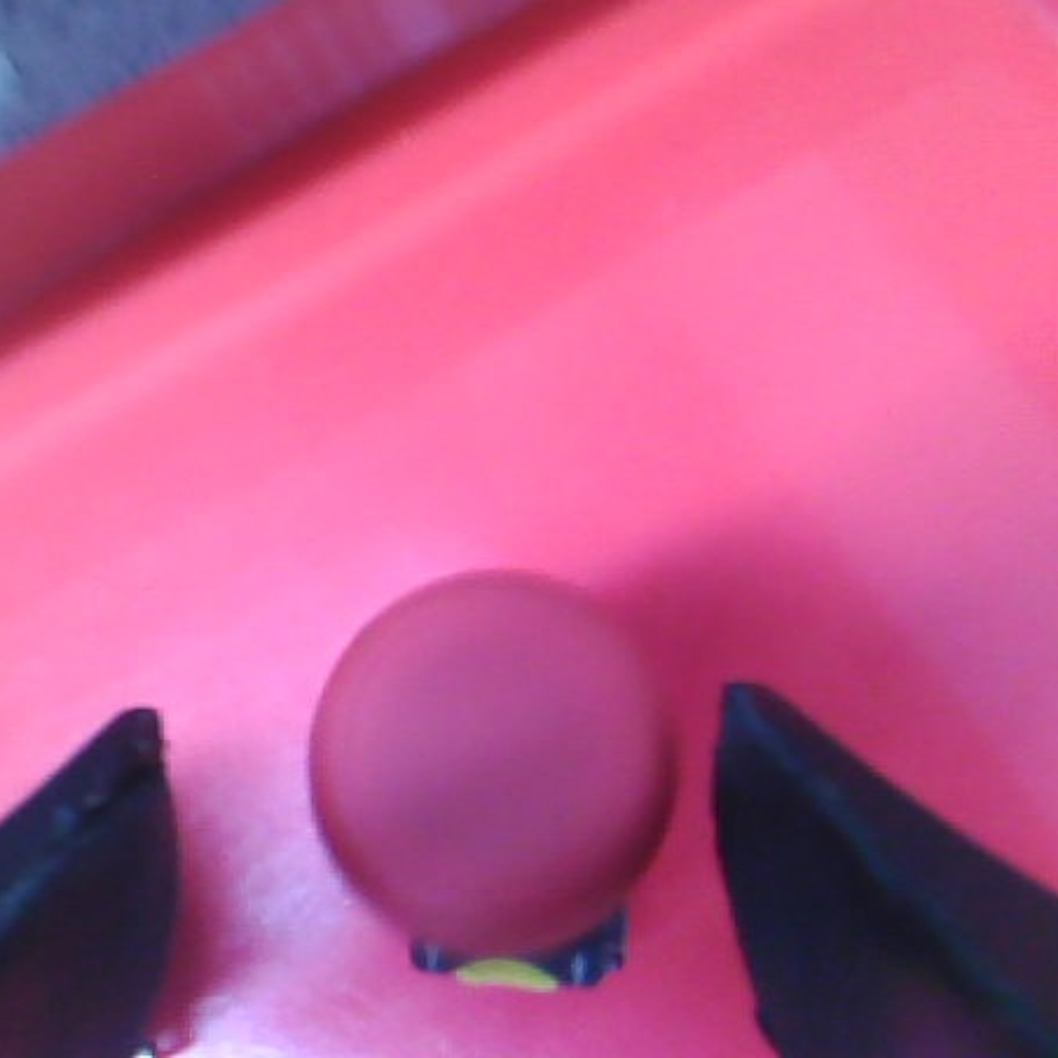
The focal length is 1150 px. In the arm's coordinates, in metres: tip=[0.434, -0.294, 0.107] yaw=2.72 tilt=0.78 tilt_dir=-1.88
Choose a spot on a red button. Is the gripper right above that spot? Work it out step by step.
Red button: pixel (492, 757)
Where the gripper would land: (463, 790)
Error right in the image ≈ 0.003 m
Error up in the image ≈ 0.003 m
Image right, in the arm's axes = (cos(yaw), sin(yaw)) = (cos(2.72), sin(2.72)) = (-0.912, 0.409)
Image up, in the arm's axes = (-sin(yaw), cos(yaw)) = (-0.409, -0.912)
Move = error right × image right + error up × image up = 0.003 × (-0.912, 0.409) + 0.003 × (-0.409, -0.912) = (-0.004, -0.002) m
New position = tip + move = (0.434, -0.294) + (-0.004, -0.002) = (0.430, -0.296) m
Length of the move = √((-0.004)² + (-0.002)²) = 0.004 m
Lined up (within 0.02 m)? 0.004 < 0.02, so yes
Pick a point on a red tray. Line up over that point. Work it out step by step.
Red tray: pixel (672, 333)
Where the gripper would land: (463, 790)
Error right in the image ≈ 0.034 m
Error up in the image ≈ 0.091 m
Image right, in the arm's axes = (cos(yaw), sin(yaw)) = (cos(2.72), sin(2.72)) = (-0.912, 0.409)
Image up, in the arm's axes = (-sin(yaw), cos(yaw)) = (-0.409, -0.912)
Move = error right × image right + error up × image up = 0.034 × (-0.912, 0.409) + 0.091 × (-0.409, -0.912) = (-0.068, -0.069) m
New position = tip + move = (0.434, -0.294) + (-0.068, -0.069) = (0.366, -0.363) m
Length of the move = √((-0.068)² + (-0.069)²) = 0.097 m
Lined up before moving (within 0.02 m)? 0.097 ≥ 0.02, so no
